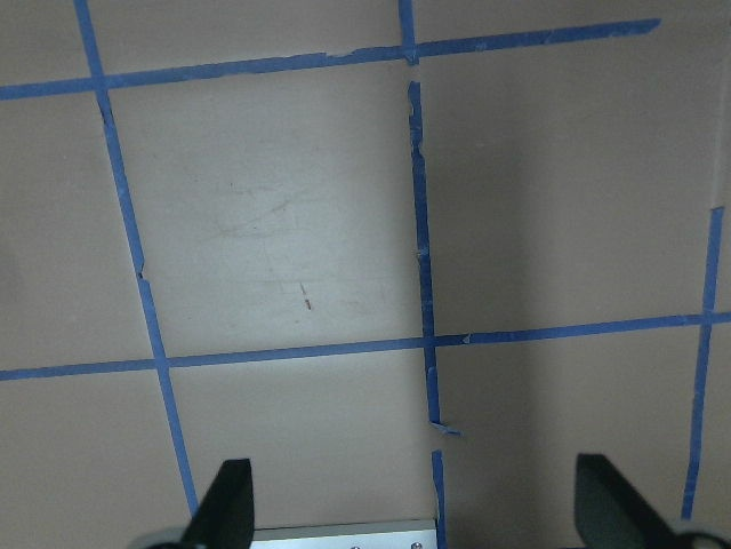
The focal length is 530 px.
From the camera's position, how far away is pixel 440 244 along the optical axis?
1.436 ft

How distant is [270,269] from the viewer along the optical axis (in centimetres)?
44.6

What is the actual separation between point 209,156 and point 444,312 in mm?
233

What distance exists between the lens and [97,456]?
1.655ft

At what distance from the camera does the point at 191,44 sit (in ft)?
1.290

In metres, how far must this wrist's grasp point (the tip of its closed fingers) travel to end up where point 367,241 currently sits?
0.291

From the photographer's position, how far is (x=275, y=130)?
0.412m

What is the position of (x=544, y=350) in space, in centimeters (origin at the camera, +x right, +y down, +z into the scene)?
(15.3, 6.8, 46.6)

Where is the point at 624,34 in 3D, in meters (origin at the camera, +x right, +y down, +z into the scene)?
(0.187, -0.176, 0.388)

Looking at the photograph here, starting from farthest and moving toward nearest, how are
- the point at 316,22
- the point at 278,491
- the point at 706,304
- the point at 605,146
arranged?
the point at 278,491 > the point at 706,304 > the point at 605,146 > the point at 316,22

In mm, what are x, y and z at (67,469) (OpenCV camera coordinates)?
(-293, 189, 509)

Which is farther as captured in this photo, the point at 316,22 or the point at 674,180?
the point at 674,180

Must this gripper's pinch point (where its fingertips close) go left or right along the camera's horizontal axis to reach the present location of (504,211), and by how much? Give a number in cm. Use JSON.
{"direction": "right", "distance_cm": 9.7}

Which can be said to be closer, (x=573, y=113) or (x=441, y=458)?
(x=573, y=113)

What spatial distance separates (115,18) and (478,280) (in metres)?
0.345

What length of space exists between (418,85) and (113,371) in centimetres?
36.2

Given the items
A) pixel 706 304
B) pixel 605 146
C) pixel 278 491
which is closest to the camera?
pixel 605 146

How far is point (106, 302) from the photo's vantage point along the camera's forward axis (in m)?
0.456

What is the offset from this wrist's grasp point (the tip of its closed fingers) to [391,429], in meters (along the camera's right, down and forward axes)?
(0.007, 0.086, 0.331)

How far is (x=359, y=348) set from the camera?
0.467 m

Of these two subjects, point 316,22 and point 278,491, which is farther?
point 278,491

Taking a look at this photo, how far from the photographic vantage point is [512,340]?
0.464 meters

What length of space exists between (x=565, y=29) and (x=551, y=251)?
0.554 feet

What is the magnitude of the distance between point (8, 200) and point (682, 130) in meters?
0.541

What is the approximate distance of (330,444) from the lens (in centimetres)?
49.7

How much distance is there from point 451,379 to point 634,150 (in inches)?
9.51

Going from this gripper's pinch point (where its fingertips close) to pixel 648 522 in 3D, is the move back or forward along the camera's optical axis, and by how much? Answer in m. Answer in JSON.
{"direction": "back", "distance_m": 0.050}
